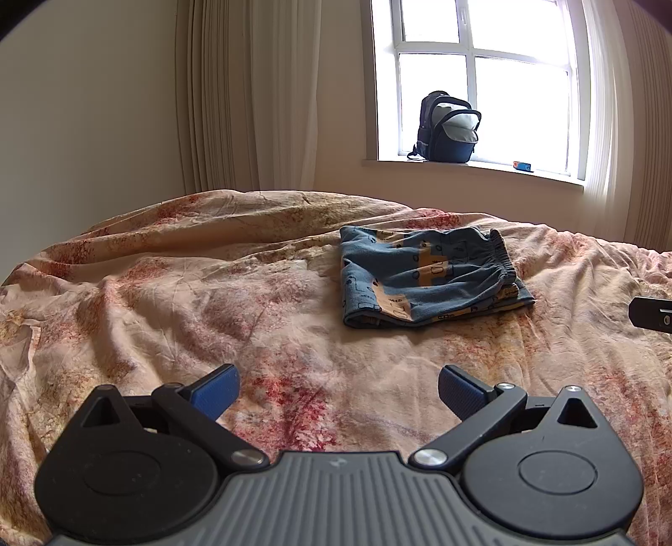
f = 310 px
Question: Can you tell if the wrinkled floral bedspread at (x=189, y=303) is closer to the camera than the dark backpack at (x=447, y=128)?
Answer: yes

Question: delta depth the surface at (x=329, y=133) vs the surface at (x=439, y=259)? Tell me briefly.
Answer: Close to 1.245 m.

Question: Depth check: which is nearer the camera, the surface at (x=376, y=238) or the surface at (x=193, y=316)? Tell me briefly.
Answer: The surface at (x=193, y=316) is nearer the lens.

Question: Looking at this photo, is the surface at (x=338, y=313) or the surface at (x=162, y=132) farther from where the picture was taken? Tell me briefly.
Answer: the surface at (x=162, y=132)

Question: What's the distance between the dark backpack at (x=447, y=128) and the wrinkled floral bedspread at (x=189, y=303)? Tell me briefly.
Answer: ~1.658 m

Question: Find the depth of the surface at (x=484, y=375). Tell me briefly.
Answer: Close to 0.238 m.

Question: What distance is there between the surface at (x=162, y=132) and the surface at (x=439, y=259)? Tell me briefly.
Answer: They're about 2.126 m apart.

